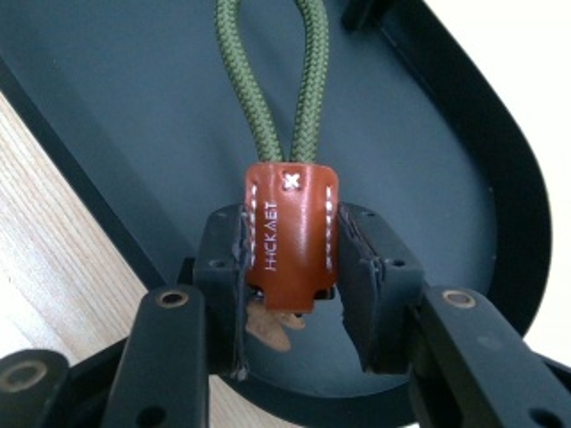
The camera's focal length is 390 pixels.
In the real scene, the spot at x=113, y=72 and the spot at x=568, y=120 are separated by 9in, point to point.
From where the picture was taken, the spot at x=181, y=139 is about 7in away.
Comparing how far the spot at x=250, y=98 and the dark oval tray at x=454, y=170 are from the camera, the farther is the dark oval tray at x=454, y=170.
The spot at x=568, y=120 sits 8in from the camera.
